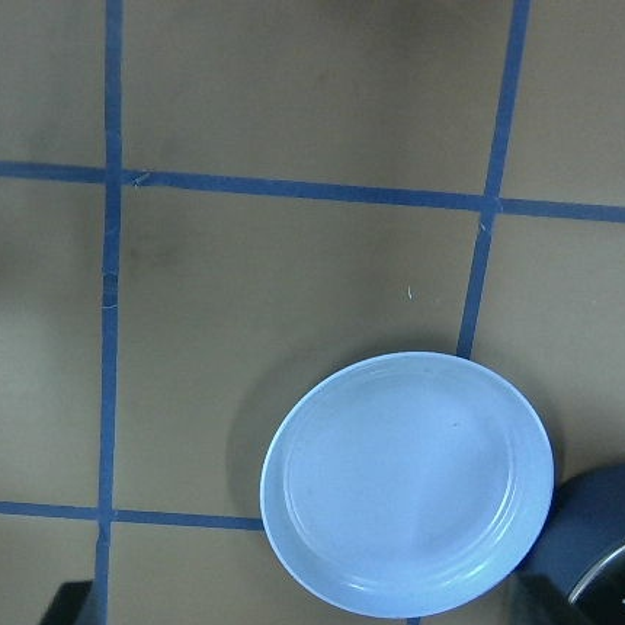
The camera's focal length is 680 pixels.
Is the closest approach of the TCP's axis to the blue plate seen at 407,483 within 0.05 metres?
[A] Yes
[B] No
[B] No
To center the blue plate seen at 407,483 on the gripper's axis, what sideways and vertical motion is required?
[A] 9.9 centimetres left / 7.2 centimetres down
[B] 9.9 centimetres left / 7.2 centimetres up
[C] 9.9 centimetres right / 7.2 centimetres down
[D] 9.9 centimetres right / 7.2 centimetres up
[C] 9.9 centimetres right / 7.2 centimetres down
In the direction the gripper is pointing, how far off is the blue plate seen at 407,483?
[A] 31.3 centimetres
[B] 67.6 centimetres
[A] 31.3 centimetres
